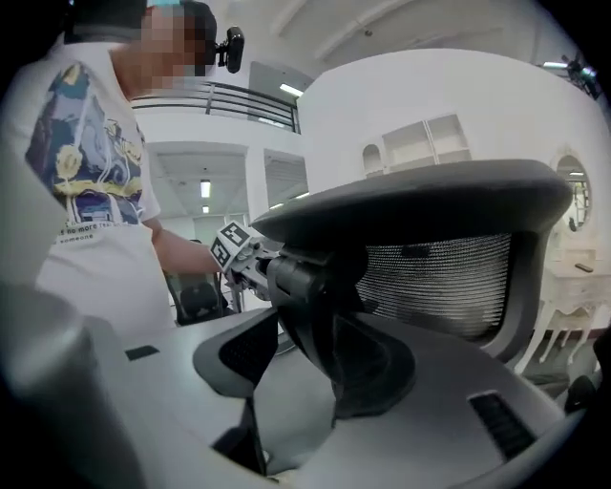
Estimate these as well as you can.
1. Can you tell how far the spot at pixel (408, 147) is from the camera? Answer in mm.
About 1120 mm.
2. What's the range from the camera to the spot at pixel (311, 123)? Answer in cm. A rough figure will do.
About 208 cm.
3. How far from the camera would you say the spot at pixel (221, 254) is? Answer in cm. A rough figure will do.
About 28 cm.
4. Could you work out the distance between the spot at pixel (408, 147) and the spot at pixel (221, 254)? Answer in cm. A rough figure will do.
About 177 cm.
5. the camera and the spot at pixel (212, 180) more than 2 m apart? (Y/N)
Y.
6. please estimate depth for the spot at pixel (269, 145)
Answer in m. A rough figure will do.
About 2.00 m.
